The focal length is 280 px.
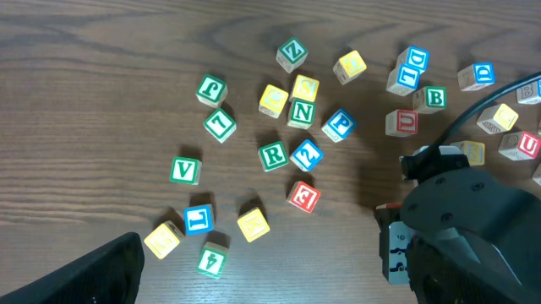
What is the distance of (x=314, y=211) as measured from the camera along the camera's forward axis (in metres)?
0.370

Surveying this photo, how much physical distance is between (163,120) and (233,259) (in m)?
0.204

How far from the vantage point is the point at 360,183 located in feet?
1.249

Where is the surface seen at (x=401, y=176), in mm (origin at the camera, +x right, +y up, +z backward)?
(183, -34, -388)

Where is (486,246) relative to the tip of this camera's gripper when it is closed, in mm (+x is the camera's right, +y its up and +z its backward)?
(108, -13, -41)

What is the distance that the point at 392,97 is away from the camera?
1.319 ft

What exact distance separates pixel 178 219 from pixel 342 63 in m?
0.298

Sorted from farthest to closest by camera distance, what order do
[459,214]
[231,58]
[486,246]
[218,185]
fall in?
1. [231,58]
2. [218,185]
3. [459,214]
4. [486,246]

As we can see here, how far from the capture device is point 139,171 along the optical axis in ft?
1.160

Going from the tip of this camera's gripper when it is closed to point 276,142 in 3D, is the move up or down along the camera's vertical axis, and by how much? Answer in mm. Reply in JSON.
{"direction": "up", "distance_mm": 47}

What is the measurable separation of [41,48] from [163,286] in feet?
1.151

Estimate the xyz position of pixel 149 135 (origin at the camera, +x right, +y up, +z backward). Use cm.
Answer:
(-16.2, 2.2, -36.1)

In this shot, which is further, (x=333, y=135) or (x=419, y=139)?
(x=419, y=139)

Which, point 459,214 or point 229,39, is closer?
point 459,214

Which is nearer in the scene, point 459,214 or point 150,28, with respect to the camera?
point 459,214

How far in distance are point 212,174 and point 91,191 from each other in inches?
6.00

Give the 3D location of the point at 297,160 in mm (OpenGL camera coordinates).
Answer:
(31, -10, -347)

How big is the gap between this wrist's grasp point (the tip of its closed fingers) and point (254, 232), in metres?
0.243

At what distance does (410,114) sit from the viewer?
1.208 feet

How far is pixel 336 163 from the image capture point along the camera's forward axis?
0.381 metres

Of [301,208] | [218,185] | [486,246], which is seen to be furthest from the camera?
[218,185]

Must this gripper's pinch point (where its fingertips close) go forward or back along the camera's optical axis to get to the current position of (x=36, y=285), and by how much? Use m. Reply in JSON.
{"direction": "back", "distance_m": 0.035}

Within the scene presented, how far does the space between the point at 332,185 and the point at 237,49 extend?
0.761 feet

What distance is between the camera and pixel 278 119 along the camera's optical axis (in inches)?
14.99

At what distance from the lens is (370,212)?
377 mm

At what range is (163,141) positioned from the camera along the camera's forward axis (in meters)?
0.361

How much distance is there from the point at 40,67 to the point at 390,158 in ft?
1.603
